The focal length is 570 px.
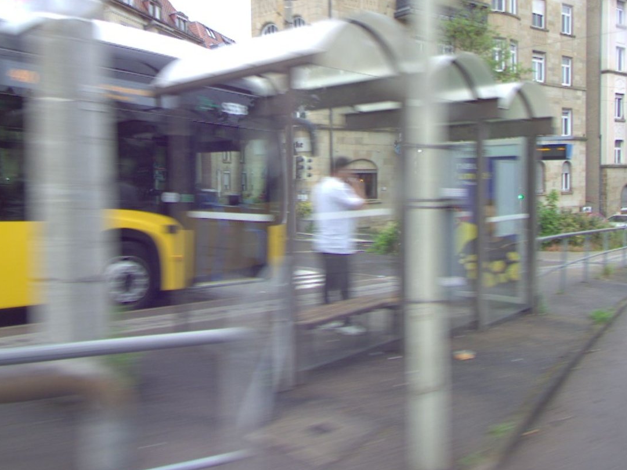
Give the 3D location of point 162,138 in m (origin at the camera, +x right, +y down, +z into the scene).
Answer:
(-1.34, -0.81, 4.89)

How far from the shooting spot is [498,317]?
6517 mm

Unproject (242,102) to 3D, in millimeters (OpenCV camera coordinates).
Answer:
(-980, -1762, 7762)

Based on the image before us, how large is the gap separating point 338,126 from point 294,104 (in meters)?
24.8

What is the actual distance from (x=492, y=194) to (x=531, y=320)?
1371mm

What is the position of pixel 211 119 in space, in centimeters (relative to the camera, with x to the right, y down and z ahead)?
(-162, -175, 881)

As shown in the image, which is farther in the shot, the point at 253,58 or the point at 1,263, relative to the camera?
the point at 1,263

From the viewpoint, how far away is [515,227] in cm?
765

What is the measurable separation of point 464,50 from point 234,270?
3.82m

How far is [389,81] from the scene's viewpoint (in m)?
5.18

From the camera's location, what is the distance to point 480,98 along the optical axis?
20.5 ft

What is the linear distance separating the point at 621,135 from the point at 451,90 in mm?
46536

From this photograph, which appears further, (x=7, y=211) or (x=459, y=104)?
(x=459, y=104)

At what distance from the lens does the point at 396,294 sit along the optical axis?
5274mm

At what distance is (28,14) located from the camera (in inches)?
127

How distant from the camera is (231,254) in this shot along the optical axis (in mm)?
8294

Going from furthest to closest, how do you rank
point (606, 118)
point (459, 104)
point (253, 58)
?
point (606, 118) > point (459, 104) > point (253, 58)

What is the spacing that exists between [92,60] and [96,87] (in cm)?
17

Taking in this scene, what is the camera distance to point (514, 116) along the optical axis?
7543 millimetres

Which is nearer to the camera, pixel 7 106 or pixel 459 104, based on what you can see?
pixel 7 106

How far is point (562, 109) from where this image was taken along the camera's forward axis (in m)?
42.2

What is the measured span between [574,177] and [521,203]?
3900 cm

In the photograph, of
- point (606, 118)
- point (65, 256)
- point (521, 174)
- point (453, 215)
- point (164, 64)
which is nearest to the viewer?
point (453, 215)
